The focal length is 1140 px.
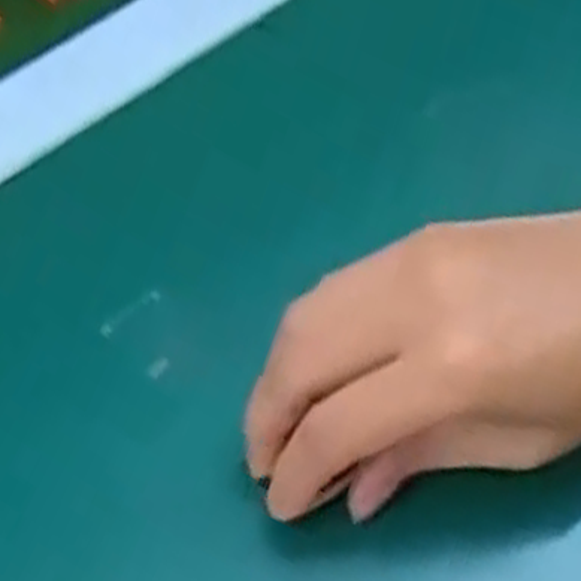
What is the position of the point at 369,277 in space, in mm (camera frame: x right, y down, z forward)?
(22, -4, 325)

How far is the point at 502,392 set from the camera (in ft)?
0.976

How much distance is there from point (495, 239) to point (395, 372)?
4.9 cm

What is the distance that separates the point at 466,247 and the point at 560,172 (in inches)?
13.66

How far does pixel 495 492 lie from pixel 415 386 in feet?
0.256

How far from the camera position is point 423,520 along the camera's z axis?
0.363m

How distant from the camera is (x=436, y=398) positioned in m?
0.295

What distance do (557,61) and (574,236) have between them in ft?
1.027

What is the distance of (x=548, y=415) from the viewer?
313mm

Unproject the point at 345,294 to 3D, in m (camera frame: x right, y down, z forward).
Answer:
(0.015, 0.001, 0.324)

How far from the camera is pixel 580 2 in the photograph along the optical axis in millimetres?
583

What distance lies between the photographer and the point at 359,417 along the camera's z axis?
0.305 meters

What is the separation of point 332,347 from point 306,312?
0.021 metres

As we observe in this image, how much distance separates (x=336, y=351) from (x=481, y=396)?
41 millimetres

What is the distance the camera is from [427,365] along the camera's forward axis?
29.5 centimetres

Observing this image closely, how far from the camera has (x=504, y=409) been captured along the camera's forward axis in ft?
0.998

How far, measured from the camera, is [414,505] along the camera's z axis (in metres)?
0.357

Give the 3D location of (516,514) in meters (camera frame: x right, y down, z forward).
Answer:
(0.071, 0.071, 0.366)
